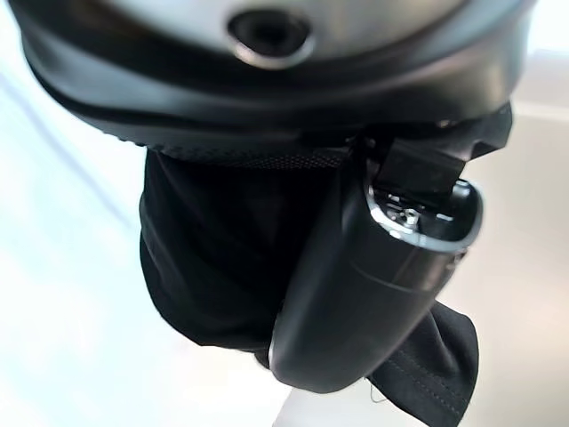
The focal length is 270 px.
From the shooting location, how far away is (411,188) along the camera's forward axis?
7.2 centimetres

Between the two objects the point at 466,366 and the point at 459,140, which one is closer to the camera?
the point at 459,140

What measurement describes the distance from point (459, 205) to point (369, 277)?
0.031 meters

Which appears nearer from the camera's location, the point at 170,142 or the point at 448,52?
the point at 448,52

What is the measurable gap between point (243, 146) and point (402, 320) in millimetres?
66

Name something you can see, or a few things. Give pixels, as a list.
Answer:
- black cloth [222,257]

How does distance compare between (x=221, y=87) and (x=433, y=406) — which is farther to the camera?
(x=433, y=406)

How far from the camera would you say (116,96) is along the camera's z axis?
6.1 cm

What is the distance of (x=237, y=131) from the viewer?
0.070 m

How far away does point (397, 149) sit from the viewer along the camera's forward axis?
0.068 m

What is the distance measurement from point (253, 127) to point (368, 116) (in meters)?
0.029

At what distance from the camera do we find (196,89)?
6.0cm

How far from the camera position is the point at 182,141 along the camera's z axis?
7.4 cm

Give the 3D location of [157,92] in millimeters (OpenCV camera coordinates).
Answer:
(-31, -29, 60)

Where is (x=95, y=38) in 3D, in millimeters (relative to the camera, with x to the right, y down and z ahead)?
(-40, -36, 52)

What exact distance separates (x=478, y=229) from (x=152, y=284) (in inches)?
4.94

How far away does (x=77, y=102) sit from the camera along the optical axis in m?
0.064

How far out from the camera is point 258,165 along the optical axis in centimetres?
8.8
